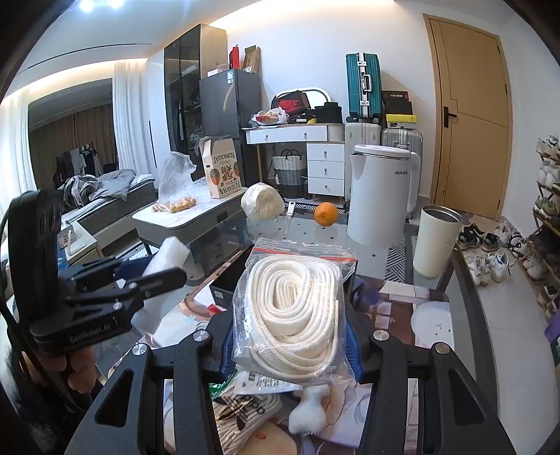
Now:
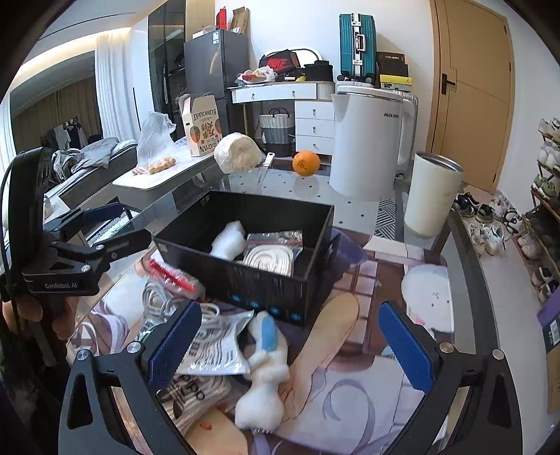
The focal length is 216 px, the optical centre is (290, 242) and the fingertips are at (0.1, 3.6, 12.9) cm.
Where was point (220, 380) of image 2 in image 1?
[276, 398]
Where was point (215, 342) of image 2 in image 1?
[269, 370]
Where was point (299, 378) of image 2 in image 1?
[335, 394]
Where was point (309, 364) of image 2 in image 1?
[343, 383]
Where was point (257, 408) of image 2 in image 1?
[307, 416]
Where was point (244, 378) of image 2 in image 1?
[294, 395]
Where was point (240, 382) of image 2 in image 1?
[292, 399]
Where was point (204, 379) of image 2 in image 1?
[263, 397]
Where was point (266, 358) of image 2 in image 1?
[311, 379]
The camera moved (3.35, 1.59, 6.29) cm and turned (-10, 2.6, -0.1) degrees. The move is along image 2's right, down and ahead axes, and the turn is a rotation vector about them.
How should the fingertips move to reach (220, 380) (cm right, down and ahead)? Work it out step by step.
Same point in image 1: (276, 398)
Lens distortion: too large to triangulate
Estimated depth ≈ 14.2 cm
Right of the camera ≈ -5.7 cm
Down from the camera ≈ 11.3 cm
Offset = (right, down, depth) - fingertips = (-5.7, 11.3, 14.2) - (0.1, 3.6, 12.9) = (-5.8, 7.7, 1.3) cm
Would closing now pinch that exact spot? no
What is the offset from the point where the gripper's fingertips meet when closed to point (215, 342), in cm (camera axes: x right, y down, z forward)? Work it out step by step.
Same point in image 1: (269, 370)
Lens distortion: too large to triangulate
Estimated depth ≈ 16.7 cm
Right of the camera ≈ -6.6 cm
Down from the camera ≈ 8.9 cm
Offset = (right, down, depth) - fingertips = (-6.6, 8.9, 16.7) - (0.1, 3.6, 12.9) = (-6.7, 5.3, 3.8) cm
Would closing now pinch that exact spot? no
